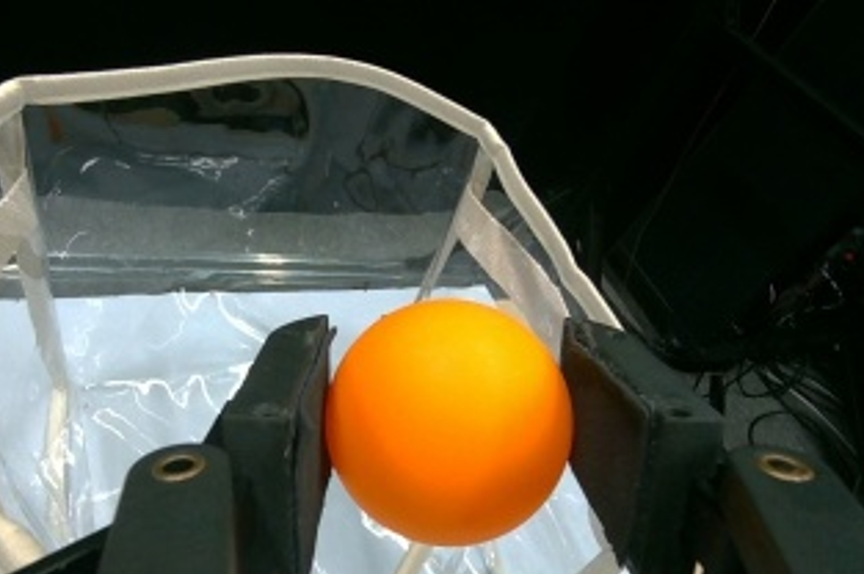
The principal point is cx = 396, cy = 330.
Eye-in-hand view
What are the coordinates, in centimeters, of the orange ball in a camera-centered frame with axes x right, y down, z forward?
(0.7, 1.2, 8.2)

